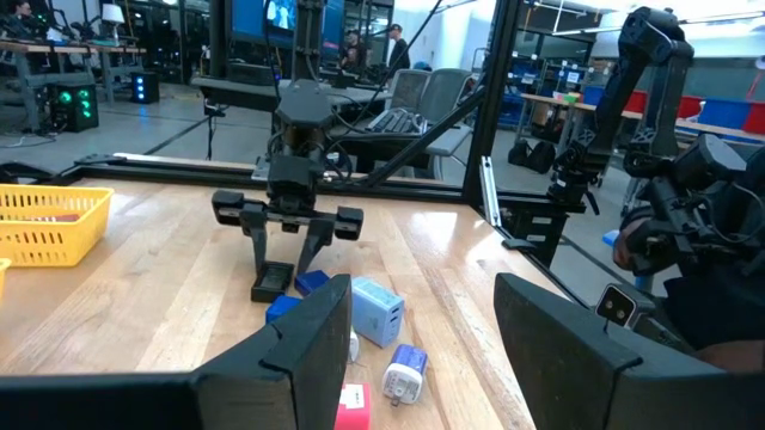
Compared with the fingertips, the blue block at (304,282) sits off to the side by 9.9cm to the left.
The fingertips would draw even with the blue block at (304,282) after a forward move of 27.2cm.
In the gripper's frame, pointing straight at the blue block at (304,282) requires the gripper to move down.
